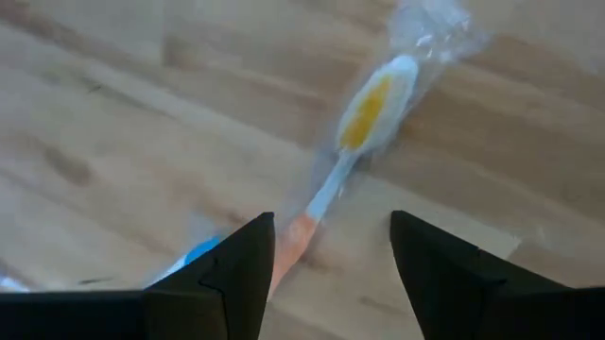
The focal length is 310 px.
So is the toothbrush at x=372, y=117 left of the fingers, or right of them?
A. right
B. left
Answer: A.
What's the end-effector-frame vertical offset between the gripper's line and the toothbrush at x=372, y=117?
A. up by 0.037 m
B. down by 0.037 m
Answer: A.
